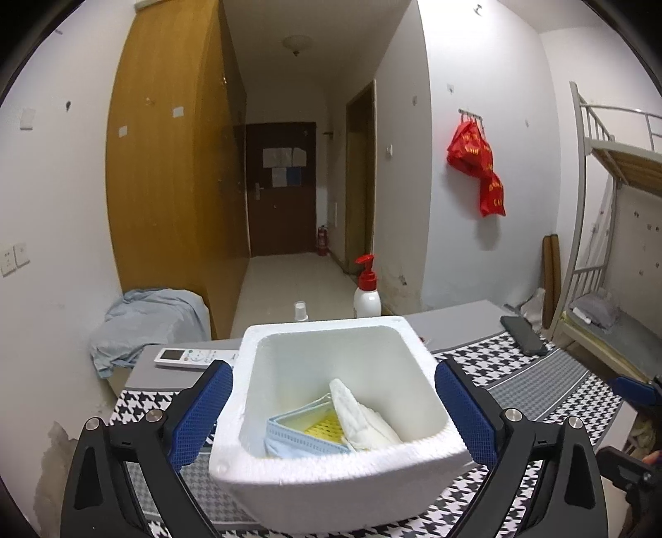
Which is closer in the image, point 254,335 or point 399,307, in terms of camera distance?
point 254,335

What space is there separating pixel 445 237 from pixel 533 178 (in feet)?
3.489

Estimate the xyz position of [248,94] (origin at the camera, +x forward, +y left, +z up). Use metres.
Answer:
(2.828, 1.269, 2.893)

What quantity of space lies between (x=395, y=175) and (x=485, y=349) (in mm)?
1528

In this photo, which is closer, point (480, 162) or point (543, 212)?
point (480, 162)

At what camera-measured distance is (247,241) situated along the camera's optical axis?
364.2cm

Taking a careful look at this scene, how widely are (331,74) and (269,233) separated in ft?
8.249

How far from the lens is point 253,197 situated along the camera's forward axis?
137.46 inches

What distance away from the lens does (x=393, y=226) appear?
5.933ft

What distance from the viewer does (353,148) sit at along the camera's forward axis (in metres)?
2.492

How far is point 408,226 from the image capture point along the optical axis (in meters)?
1.592

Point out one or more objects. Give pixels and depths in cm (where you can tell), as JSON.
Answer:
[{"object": "remote", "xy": [195, 357], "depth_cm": 42.3}, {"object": "white foam box", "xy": [331, 476], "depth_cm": 11.2}, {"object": "crumpled white cloth", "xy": [364, 418]}, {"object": "bunk bed", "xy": [612, 215]}]

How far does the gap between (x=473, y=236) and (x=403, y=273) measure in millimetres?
555

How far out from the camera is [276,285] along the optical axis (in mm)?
2797

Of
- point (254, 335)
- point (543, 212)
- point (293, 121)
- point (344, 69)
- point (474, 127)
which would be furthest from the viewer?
point (293, 121)

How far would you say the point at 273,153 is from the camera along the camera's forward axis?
330.9cm

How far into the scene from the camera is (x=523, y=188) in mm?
1422

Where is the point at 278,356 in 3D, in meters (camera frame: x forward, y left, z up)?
(0.262, 0.058, -0.073)
